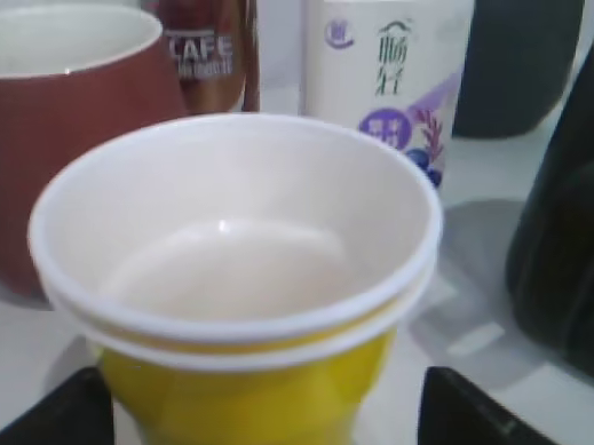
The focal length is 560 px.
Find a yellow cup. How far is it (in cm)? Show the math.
Position in the image: (244, 403)
Opposite edges: (113, 392), (441, 213)
Apparent size = √((441 - 113)² + (392 - 213)²) = 374 px
Real size ≈ 6.5 cm
Depth = focal length · real size / apparent size = 560 · 6.5 / 374 = 9.7 cm
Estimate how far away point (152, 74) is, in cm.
17.7
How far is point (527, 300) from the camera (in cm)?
14.9
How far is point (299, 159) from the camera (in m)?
0.127
